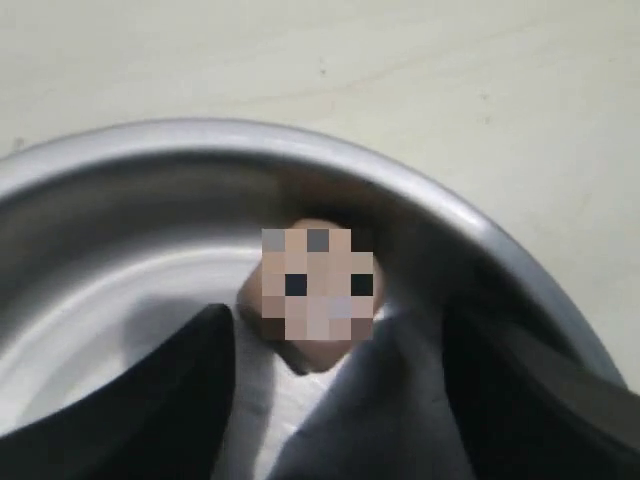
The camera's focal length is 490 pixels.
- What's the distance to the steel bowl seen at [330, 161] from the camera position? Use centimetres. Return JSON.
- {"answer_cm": 10.8}
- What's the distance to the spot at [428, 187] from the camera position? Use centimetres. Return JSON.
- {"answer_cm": 11.0}
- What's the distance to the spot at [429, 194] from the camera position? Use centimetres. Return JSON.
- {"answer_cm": 10.9}
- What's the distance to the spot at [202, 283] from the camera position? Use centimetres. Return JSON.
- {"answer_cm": 13.6}
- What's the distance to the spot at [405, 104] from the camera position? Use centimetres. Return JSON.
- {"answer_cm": 17.1}
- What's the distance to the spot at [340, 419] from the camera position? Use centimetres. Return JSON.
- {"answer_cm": 13.4}
